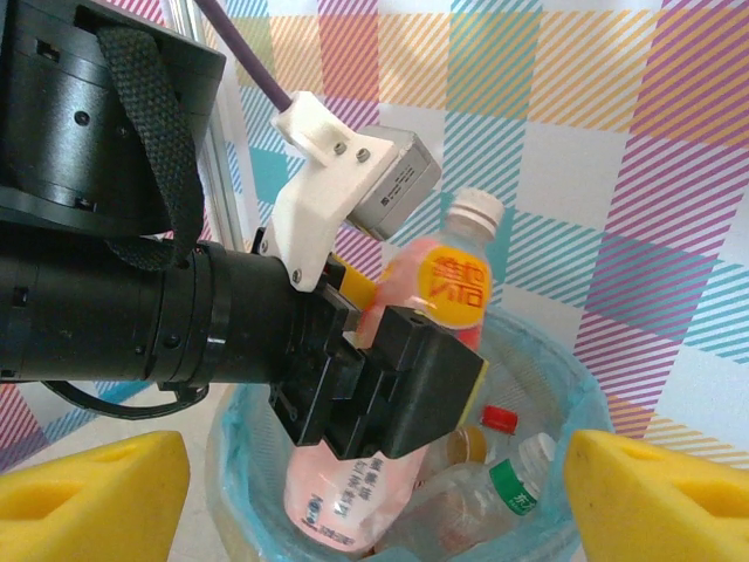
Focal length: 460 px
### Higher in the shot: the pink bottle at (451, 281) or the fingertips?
the pink bottle at (451, 281)

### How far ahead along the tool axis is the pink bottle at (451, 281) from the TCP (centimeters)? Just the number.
12.6

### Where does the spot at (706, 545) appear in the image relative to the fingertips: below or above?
below

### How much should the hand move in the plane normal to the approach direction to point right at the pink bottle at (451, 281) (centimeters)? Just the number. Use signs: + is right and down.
[+3.6, +2.3]

